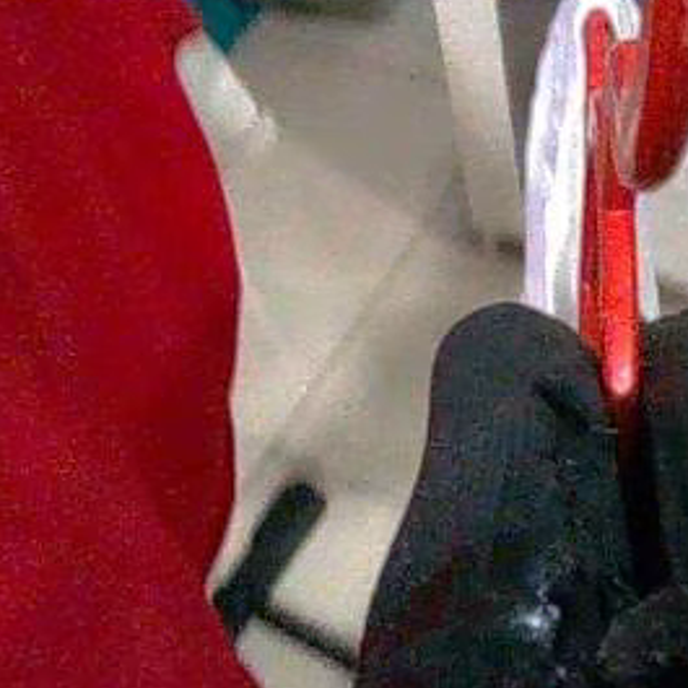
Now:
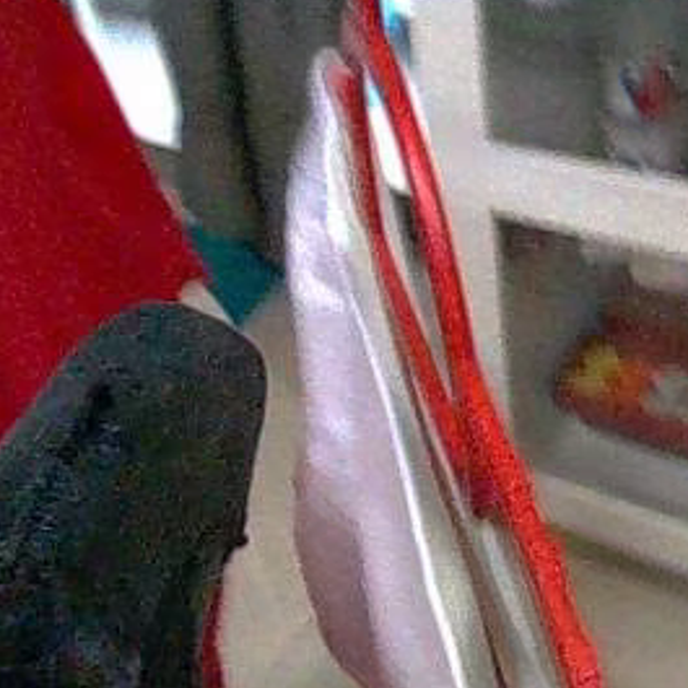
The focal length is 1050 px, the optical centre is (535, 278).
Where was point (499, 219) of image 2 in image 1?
out of view
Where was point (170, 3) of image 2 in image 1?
out of view
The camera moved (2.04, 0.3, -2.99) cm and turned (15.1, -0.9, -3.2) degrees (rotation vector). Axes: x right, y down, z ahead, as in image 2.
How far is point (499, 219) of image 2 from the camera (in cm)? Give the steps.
Same point in image 1: out of view, so can't triangulate
Depth by eye: about 91.5 cm
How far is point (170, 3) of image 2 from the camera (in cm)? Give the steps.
Same point in image 1: out of view, so can't triangulate
Depth by eye: about 120.8 cm
